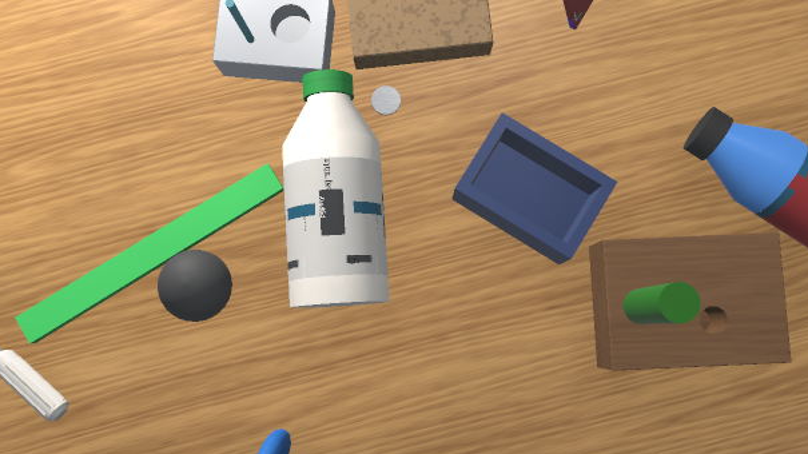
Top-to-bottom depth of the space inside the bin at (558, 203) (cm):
3 cm
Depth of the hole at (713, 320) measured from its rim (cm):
3 cm
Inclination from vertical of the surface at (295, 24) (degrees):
89°
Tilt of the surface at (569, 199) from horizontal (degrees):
0°
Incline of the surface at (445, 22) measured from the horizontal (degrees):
0°
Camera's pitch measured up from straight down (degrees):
7°
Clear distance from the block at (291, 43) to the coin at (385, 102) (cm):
3 cm
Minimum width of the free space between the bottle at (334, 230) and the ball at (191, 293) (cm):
4 cm
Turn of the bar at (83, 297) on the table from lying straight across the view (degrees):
32°
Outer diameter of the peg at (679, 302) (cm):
2 cm
